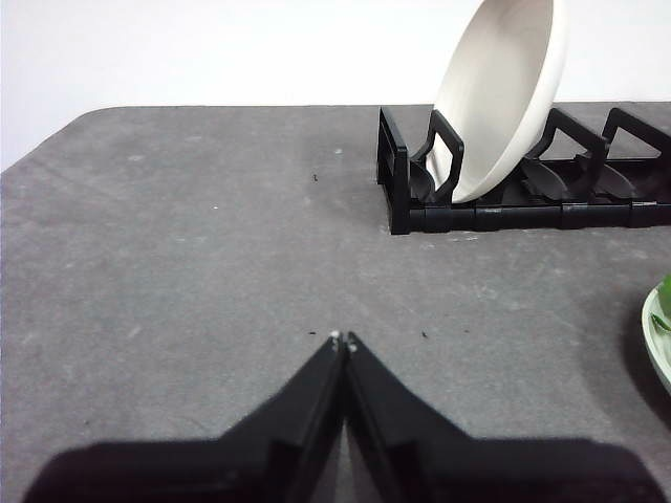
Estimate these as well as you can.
Could you tell me how far apart point (45,350) and point (351,186) really are?
A: 14.2 centimetres
B: 65.2 centimetres
C: 30.4 centimetres
D: 139.8 centimetres
C
Quick check: how far is point (163,210) from point (65,57)?
A: 12.2 centimetres
B: 6.8 centimetres
C: 39.7 centimetres
D: 22.0 centimetres
C
Is it the case that point (566,345) is closer to the camera than point (163,210)?
A: No
B: Yes
B
Say the depth of point (65,57).
A: 67.2 centimetres
B: 23.8 centimetres
C: 40.0 centimetres
D: 112.9 centimetres
A
